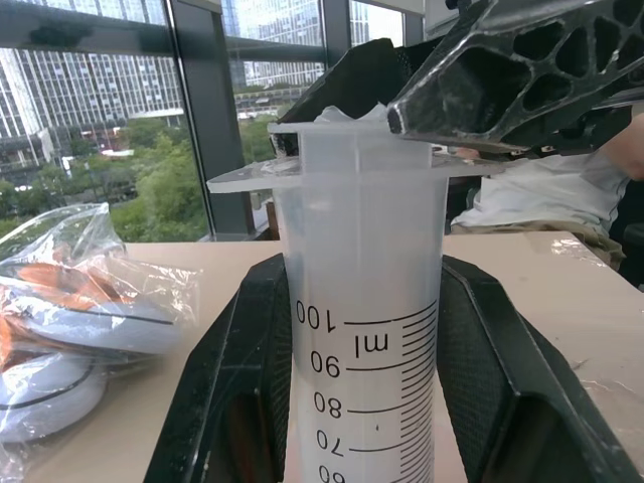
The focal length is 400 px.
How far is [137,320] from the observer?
29.1 centimetres

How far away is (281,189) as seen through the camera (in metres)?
0.080

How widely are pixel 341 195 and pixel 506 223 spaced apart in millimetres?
974

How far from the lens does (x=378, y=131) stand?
0.071m

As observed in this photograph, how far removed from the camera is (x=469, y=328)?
0.232ft

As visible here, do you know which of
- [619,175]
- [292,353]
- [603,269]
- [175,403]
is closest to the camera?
[175,403]

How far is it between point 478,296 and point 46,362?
29.9cm

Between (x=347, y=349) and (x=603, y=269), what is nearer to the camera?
(x=347, y=349)

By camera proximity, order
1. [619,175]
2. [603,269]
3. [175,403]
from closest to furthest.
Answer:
1. [175,403]
2. [603,269]
3. [619,175]

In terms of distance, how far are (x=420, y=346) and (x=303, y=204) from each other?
38 millimetres

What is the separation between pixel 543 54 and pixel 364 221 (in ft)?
0.130

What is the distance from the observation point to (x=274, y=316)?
0.071 metres

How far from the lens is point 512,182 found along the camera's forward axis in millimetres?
965

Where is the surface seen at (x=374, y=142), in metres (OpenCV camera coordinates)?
(0.009, -0.018, 0.071)

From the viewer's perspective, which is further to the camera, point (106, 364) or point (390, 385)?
point (106, 364)

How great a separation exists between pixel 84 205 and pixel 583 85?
18.38 inches

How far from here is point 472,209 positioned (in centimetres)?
100.5

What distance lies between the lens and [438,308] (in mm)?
87

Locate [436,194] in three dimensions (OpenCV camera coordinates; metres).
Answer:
(0.022, -0.009, 0.077)

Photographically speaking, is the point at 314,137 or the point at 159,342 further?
the point at 159,342

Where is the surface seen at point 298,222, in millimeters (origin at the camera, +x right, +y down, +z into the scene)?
(-5, -4, 79)

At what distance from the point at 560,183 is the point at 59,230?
99.4 cm

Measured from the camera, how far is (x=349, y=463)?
8.8 centimetres
